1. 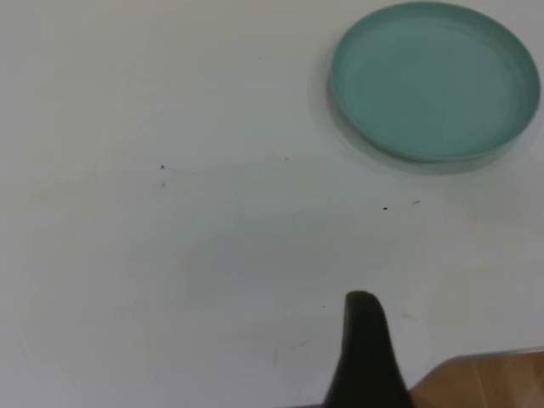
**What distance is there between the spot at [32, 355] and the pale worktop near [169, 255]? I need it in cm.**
13 centimeters

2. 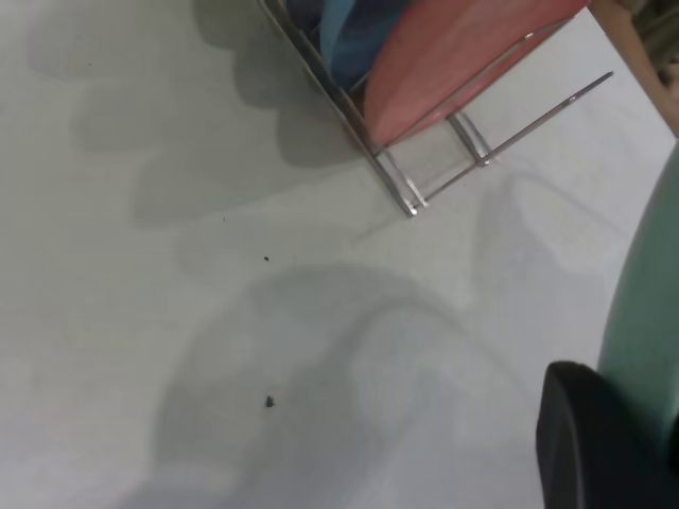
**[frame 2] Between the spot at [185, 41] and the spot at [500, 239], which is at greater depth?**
The spot at [500, 239]

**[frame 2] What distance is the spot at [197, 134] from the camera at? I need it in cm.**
30 centimeters

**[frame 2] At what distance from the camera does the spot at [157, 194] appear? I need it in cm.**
27 centimeters

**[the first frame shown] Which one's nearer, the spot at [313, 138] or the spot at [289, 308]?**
The spot at [289, 308]

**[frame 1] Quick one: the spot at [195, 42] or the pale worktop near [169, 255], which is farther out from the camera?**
The spot at [195, 42]

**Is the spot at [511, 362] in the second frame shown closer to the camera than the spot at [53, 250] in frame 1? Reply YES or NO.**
YES

